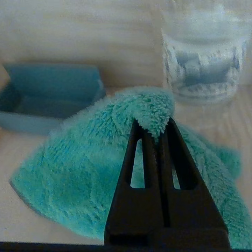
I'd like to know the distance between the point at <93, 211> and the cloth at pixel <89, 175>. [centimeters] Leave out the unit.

2.4

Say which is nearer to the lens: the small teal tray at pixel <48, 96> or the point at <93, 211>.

point at <93, 211>

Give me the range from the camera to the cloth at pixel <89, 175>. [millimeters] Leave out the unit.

148

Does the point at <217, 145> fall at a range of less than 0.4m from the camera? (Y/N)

Y.

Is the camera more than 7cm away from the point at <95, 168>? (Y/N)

Y.

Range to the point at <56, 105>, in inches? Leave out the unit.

9.9

